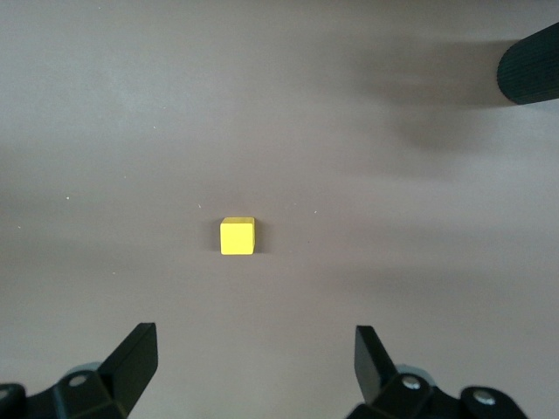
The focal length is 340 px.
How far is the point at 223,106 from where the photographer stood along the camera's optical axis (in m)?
0.529

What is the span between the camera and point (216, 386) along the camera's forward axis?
62.5 cm

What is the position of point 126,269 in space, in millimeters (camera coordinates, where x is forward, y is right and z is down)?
(584, -270, 101)

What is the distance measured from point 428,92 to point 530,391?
57.0cm

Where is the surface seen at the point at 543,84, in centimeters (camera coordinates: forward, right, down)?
(41.7, 32.6, -15.8)

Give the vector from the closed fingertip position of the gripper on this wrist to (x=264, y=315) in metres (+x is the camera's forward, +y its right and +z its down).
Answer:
(0.432, -0.020, 0.125)

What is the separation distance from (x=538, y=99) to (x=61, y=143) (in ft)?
2.359

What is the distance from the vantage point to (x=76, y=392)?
0.100 metres

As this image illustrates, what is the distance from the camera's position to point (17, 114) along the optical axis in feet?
1.759

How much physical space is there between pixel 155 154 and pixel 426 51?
0.450 metres

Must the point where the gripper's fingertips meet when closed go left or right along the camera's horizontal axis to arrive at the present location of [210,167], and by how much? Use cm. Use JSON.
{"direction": "left", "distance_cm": 10.5}

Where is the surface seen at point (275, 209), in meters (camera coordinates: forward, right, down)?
(0.559, -0.010, -0.003)

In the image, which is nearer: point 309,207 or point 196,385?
point 309,207

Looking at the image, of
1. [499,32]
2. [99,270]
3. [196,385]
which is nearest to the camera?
[499,32]

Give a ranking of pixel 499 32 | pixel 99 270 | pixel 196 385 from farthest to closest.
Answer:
pixel 196 385, pixel 99 270, pixel 499 32

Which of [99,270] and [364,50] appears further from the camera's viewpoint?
[99,270]

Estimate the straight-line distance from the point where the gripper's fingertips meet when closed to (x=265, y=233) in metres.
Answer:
0.404

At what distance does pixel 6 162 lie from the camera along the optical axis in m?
0.551

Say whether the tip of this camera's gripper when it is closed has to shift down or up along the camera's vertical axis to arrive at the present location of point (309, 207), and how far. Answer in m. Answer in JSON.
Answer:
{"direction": "up", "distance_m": 0.066}

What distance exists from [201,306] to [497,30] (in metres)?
0.646

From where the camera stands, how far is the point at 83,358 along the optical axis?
2.032ft

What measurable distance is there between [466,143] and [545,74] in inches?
5.61

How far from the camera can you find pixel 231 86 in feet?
1.716

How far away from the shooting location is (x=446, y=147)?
53.5cm

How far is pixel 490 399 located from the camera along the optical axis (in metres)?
0.094

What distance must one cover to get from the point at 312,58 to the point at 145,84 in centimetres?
26.2
